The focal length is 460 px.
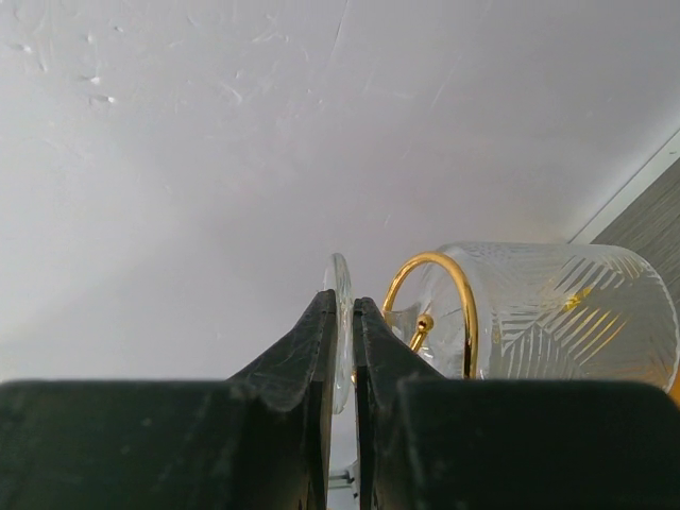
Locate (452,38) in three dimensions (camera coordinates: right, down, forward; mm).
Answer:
(78, -150, 315)

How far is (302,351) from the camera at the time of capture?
0.096 m

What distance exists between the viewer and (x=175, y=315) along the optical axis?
0.478 metres

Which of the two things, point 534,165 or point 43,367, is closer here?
point 534,165

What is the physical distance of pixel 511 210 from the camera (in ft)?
1.502

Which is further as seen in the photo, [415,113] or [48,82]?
[415,113]

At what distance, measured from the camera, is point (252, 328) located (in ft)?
1.713

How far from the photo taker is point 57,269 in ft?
1.327

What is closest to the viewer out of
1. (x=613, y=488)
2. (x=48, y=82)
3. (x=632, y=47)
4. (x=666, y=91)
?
(x=613, y=488)

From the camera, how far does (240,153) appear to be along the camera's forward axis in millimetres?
352

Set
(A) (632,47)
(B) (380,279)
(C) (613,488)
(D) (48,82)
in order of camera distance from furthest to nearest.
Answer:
(B) (380,279), (A) (632,47), (D) (48,82), (C) (613,488)

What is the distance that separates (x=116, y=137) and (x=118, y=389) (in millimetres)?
336

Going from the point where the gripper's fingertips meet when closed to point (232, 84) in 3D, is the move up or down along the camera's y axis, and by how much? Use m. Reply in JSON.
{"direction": "up", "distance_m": 0.133}

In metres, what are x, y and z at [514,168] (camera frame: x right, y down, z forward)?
(0.160, -0.079, 0.415)

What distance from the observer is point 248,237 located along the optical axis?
418mm

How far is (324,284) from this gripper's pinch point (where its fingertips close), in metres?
0.331

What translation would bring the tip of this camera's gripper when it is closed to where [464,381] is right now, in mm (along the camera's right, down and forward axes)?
(8, -8, -115)

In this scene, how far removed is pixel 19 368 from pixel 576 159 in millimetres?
608

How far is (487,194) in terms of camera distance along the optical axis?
435mm

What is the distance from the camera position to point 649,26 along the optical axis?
1.103 ft

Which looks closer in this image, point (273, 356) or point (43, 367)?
point (273, 356)

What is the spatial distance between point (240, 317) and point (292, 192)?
17.8 cm

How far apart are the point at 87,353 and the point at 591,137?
54.9 centimetres

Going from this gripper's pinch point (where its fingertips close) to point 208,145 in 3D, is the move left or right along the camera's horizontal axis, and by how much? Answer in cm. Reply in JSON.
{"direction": "left", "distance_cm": 9.8}

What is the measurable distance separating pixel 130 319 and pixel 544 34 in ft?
1.472

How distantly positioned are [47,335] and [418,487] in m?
0.533

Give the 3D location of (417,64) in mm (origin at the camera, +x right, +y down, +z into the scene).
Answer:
(55, -136, 325)
